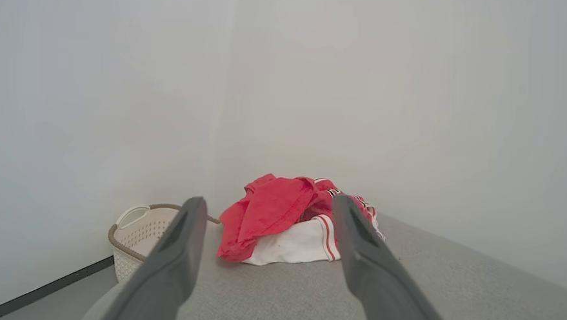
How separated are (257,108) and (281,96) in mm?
86

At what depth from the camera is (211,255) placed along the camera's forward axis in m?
0.399

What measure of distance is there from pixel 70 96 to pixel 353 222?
672 millimetres

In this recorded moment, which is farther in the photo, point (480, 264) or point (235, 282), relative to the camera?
point (480, 264)

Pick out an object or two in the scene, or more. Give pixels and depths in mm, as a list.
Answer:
- garment [282, 219]: 388 mm

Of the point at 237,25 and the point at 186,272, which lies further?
the point at 237,25

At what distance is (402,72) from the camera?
0.698 meters

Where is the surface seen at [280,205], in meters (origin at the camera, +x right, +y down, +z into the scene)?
(-0.004, 0.057, 0.398)

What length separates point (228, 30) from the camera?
0.906 m

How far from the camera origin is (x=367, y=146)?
76.6cm

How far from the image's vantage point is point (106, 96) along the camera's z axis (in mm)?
648

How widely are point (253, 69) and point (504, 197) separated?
2.192 feet

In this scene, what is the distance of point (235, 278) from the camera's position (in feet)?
1.193

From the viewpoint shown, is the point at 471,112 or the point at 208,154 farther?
the point at 208,154

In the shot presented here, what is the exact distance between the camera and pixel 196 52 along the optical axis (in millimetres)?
830

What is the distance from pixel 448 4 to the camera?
631 millimetres

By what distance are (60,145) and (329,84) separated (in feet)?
1.967

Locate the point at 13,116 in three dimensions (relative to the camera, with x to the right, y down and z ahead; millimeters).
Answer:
(-461, -75, 510)
